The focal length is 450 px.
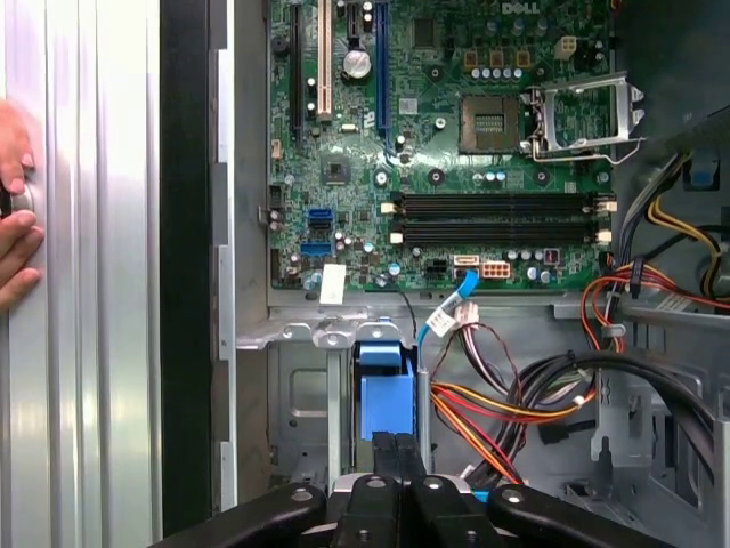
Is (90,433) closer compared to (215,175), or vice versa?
(215,175)

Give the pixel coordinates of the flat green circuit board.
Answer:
(434,150)

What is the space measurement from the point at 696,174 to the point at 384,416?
1.000 feet

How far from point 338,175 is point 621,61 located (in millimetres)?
217

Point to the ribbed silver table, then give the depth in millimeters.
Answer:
[104,344], 347 millimeters

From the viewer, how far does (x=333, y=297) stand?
262 mm

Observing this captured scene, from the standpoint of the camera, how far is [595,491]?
329 mm

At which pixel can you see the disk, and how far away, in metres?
(387, 394), 0.183 metres

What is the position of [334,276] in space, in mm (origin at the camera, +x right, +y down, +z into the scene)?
(-18, -2, 267)

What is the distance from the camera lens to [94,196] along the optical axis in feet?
1.136

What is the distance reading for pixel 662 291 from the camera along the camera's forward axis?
283mm

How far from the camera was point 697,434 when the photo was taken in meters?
0.219

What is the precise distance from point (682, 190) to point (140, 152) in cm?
40.7

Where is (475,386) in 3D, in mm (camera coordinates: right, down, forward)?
(81, 78, 330)

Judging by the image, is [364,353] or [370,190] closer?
[364,353]

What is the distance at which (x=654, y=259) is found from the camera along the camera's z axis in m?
0.328

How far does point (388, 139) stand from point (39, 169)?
0.892 ft

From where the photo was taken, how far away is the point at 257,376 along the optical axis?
0.307 metres

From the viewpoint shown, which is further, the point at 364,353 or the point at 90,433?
the point at 90,433

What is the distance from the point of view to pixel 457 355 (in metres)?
0.332
